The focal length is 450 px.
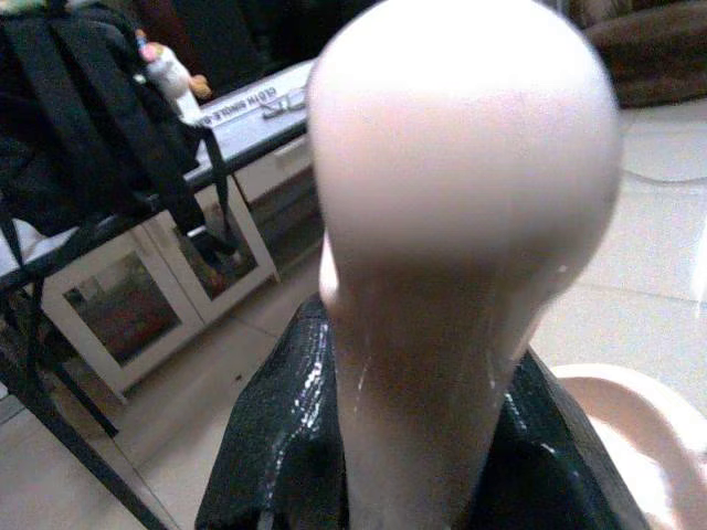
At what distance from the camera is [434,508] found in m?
0.058

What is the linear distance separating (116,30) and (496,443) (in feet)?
2.449

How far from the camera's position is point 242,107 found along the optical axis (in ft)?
3.732

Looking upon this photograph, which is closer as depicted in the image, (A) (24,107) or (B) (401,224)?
(B) (401,224)

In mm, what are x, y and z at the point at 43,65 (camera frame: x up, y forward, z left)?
(250, 555, 385)

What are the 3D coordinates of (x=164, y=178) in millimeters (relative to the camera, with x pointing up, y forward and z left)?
(131, 661, 281)

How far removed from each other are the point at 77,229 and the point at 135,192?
101mm

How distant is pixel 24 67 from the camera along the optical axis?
54.6 centimetres

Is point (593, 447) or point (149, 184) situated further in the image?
point (149, 184)

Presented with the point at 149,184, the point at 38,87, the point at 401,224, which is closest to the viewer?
the point at 401,224

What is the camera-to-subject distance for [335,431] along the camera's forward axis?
58 mm

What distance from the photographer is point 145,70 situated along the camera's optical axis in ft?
2.352

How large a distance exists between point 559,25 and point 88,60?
675 mm

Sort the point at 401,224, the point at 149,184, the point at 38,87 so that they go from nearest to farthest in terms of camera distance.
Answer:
the point at 401,224 → the point at 38,87 → the point at 149,184

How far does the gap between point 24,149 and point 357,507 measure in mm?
734

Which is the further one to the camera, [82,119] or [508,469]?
[82,119]

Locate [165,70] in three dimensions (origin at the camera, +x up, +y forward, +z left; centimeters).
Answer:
(32.8, 74.4, 31.5)

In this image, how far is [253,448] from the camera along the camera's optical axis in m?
0.056

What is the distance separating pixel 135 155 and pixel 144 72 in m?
0.173

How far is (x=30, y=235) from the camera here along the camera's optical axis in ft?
2.229

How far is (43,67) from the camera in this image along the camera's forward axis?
1.821ft

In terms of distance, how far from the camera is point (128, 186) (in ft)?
2.160

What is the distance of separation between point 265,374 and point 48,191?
2.385 feet
